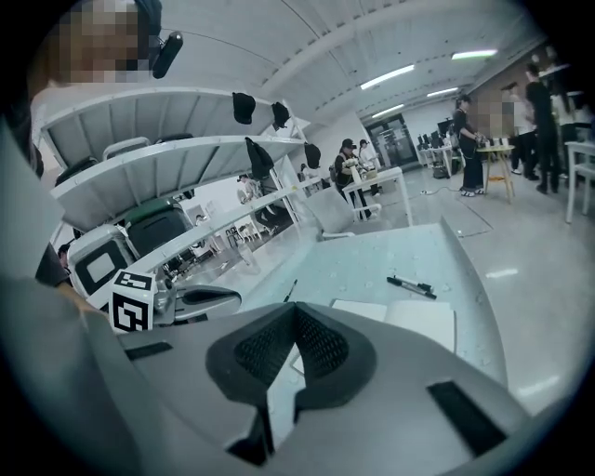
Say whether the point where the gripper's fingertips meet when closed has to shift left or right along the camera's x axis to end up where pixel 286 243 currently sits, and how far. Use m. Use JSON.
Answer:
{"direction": "left", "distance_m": 0.095}

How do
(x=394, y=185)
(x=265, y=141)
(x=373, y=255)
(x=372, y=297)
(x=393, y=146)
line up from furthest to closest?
(x=393, y=146), (x=394, y=185), (x=265, y=141), (x=373, y=255), (x=372, y=297)

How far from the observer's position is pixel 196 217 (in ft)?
14.609

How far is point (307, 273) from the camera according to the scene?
1.886ft

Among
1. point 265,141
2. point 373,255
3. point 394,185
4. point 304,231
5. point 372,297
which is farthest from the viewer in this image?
point 394,185

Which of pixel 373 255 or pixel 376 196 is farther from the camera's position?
pixel 376 196

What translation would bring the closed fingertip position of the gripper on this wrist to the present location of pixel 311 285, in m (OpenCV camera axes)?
(0.056, 0.134, 0.384)

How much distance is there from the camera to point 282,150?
1.281 metres

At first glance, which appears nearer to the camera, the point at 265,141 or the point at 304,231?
the point at 265,141

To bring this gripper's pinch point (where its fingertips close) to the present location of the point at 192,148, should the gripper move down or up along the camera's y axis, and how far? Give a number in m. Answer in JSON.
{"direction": "up", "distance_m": 0.477}

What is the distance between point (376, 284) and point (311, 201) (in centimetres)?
96.7

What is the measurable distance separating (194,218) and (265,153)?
5.106 m

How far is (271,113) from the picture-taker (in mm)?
1193

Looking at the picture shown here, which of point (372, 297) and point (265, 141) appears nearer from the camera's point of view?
point (372, 297)

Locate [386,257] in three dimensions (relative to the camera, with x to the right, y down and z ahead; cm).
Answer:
(30.3, 7.9, 43.7)

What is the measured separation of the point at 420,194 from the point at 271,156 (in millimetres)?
2953

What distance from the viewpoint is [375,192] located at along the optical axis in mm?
3712

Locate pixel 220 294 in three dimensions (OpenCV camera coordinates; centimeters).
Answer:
(-12.8, 9.9, 20.4)

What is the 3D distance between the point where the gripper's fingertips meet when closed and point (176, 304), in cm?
19.2

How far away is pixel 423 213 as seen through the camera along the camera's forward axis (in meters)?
1.705

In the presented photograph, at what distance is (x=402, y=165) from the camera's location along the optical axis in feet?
14.643

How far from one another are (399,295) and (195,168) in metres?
1.248

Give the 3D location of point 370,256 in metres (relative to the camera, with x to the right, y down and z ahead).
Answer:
(0.267, 0.081, 0.485)

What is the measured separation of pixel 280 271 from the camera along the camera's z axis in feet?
2.102

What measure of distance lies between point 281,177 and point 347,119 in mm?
3968

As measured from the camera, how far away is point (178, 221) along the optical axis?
548 millimetres

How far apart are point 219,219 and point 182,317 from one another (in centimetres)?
52.8
